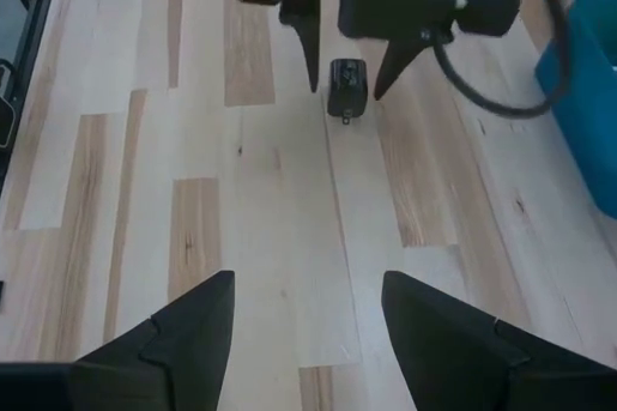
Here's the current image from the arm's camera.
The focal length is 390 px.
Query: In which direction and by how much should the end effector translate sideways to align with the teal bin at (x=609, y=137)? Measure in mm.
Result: 242 mm right
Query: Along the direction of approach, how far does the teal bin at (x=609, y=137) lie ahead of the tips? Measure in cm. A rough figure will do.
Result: 20 cm
